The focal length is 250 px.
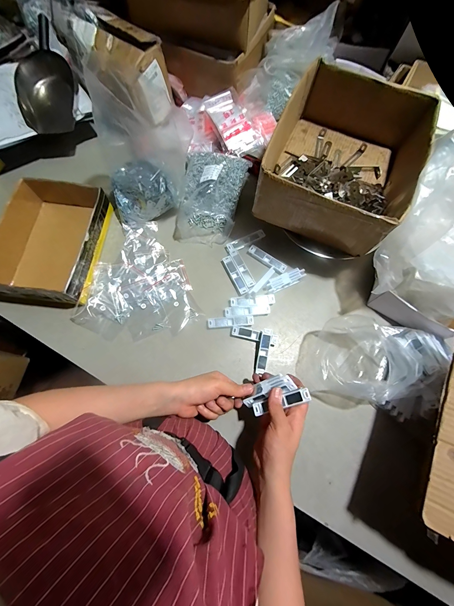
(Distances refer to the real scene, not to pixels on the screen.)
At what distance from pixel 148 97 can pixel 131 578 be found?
2.637ft

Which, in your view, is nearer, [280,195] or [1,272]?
[280,195]

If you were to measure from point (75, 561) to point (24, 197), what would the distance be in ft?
2.114

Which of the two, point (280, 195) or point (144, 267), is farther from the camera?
point (144, 267)

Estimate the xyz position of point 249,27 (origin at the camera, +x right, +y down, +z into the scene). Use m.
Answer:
(0.051, -0.631, 0.578)

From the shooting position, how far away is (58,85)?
0.597 m

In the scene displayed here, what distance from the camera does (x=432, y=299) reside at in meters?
0.462

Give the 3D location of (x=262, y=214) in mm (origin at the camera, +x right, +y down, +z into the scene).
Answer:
(73, -183, 522)

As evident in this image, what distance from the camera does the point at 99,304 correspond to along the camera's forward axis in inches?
20.27

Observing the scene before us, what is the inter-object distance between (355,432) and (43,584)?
48.6 cm

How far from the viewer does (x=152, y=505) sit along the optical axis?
21.5 cm

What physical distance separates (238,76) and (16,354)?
97.7 cm

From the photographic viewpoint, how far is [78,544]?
0.171 meters

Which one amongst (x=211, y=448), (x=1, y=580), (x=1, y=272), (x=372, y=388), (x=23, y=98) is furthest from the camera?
(x=23, y=98)

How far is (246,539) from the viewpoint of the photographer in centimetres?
26.0

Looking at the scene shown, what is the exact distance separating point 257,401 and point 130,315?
308 mm

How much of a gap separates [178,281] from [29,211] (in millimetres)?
369

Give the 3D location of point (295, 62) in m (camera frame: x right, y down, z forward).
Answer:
(0.168, -0.590, 0.621)

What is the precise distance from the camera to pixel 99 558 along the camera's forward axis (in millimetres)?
170

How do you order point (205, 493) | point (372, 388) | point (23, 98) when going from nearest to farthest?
point (205, 493) → point (372, 388) → point (23, 98)

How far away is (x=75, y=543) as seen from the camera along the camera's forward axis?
17.1 centimetres

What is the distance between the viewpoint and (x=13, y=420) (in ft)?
0.894

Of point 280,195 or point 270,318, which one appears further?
point 270,318
